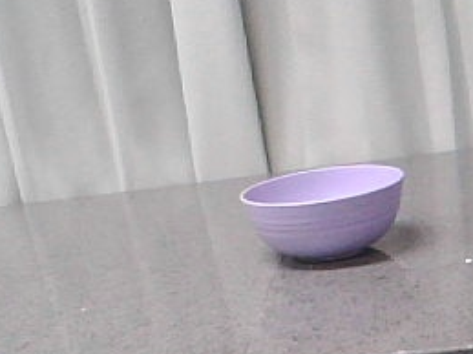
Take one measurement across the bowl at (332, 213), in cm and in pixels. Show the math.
True span ≈ 11.5 cm
Edges: (252, 223), (399, 205)
Span in pixels = √((399 − 252)² + (223 − 205)²) = 148 px
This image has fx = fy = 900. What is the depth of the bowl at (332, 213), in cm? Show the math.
Distance from the camera = focal length × true span / span in pixels = 900 × 11.5 / 148 = 69.9 cm
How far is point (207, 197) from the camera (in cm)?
104.0
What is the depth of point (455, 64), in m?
1.11
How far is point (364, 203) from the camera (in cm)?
67.9
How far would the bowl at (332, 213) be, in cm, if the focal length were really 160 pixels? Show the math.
Distance from the camera = focal length × true span / span in pixels = 160 × 11.5 / 148 = 12.4 cm
